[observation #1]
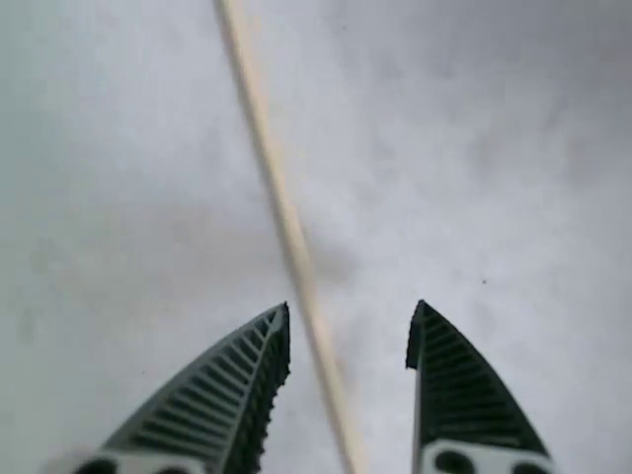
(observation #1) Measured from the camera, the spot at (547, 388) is 18.7 cm away.
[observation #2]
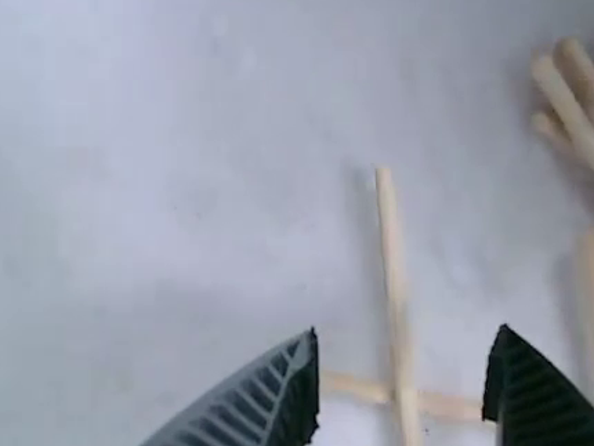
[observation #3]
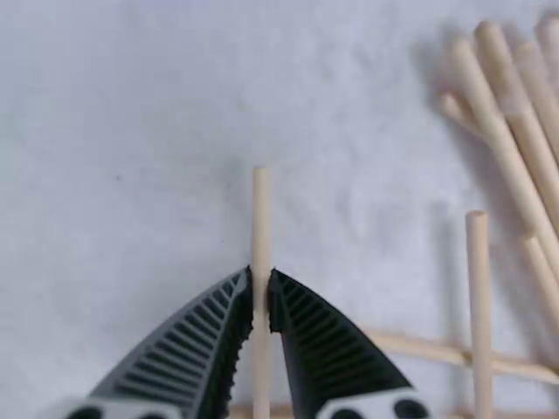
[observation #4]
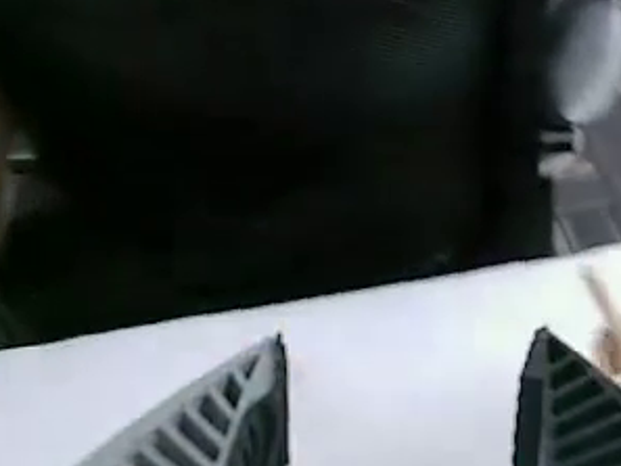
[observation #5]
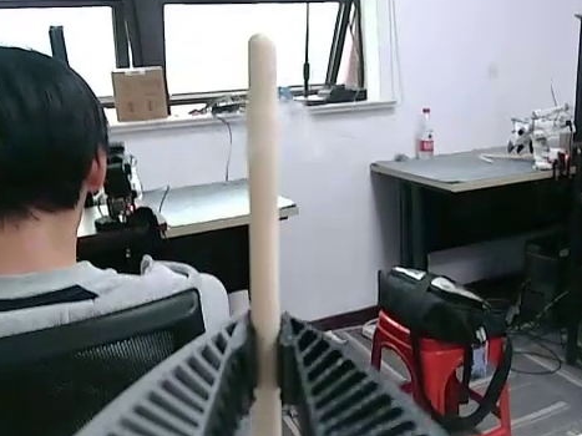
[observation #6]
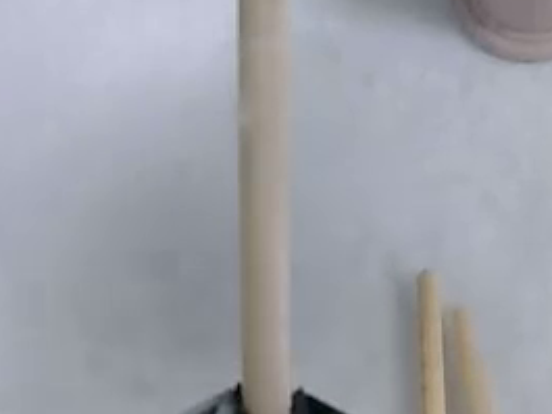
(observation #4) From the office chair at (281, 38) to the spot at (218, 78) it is 5.5 cm.
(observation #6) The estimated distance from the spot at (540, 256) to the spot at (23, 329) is 11.4 cm.
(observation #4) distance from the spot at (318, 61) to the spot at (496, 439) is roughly 27.6 cm
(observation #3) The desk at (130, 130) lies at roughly 11.1 cm from the camera.
